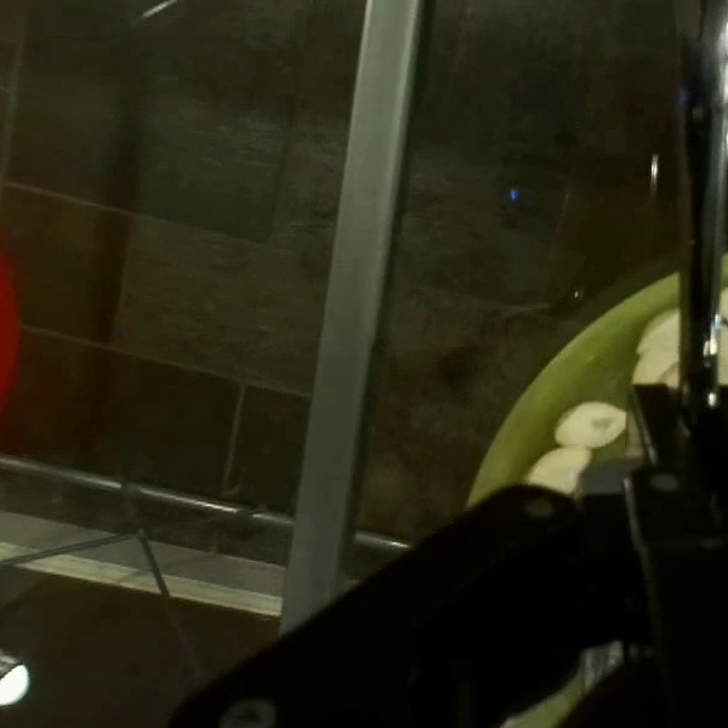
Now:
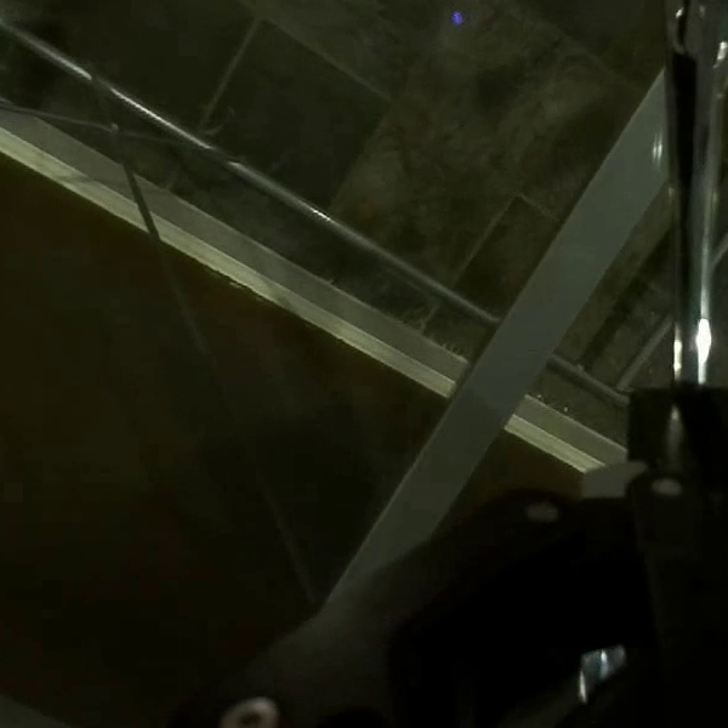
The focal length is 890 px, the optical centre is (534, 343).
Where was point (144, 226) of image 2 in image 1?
[197, 598]
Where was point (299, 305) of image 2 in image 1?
hidden
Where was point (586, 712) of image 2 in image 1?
on the gripper
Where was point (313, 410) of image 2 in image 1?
out of view
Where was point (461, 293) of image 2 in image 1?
hidden
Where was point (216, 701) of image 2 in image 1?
on the gripper
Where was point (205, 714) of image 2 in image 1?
on the gripper
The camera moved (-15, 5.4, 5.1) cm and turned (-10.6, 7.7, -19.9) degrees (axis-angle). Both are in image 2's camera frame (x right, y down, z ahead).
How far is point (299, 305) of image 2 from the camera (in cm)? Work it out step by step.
Same point in image 1: hidden, so can't triangulate
Depth by eye ≈ 89.9 cm
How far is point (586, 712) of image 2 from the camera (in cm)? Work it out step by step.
Same point in image 1: it moves with the camera, so can't triangulate
Depth by eye ≈ 8.8 cm
